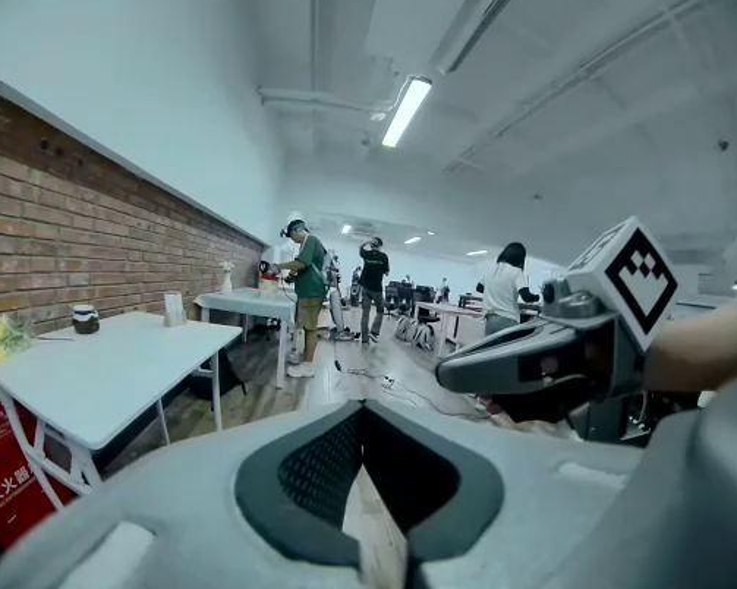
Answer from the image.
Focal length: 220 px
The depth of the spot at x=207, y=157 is 117 cm.
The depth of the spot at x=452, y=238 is 404 cm.
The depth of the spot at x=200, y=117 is 95 cm.
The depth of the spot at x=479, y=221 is 407 cm.
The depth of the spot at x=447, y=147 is 311 cm.
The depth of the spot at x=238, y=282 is 247 cm.
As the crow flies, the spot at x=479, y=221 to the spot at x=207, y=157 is 445 cm.
